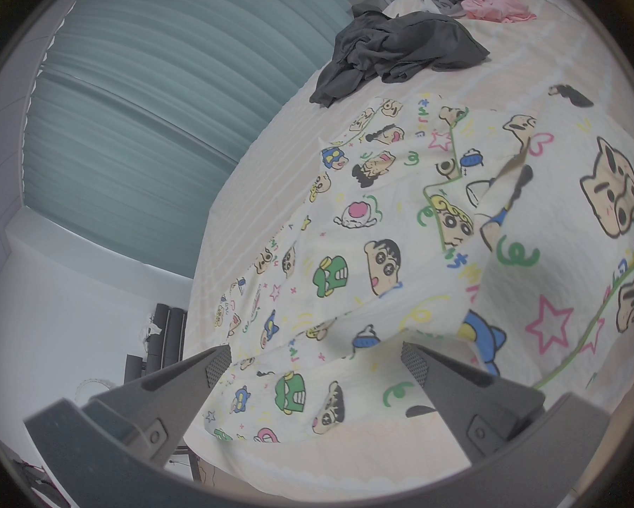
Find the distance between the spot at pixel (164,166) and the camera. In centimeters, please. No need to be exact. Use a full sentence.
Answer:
In camera coordinates, the spot at pixel (164,166) has a depth of 114 cm.
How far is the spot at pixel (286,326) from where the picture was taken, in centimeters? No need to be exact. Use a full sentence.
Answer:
Seen from the camera, the spot at pixel (286,326) lies at a depth of 21 cm.
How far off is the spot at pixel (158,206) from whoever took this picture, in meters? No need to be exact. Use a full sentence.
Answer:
The spot at pixel (158,206) is at a depth of 1.36 m.
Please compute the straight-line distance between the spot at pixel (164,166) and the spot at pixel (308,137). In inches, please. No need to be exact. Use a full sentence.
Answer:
The spot at pixel (164,166) and the spot at pixel (308,137) sit about 59 in from each other.
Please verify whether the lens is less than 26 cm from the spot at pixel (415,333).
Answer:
yes
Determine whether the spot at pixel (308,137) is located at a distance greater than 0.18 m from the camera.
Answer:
yes
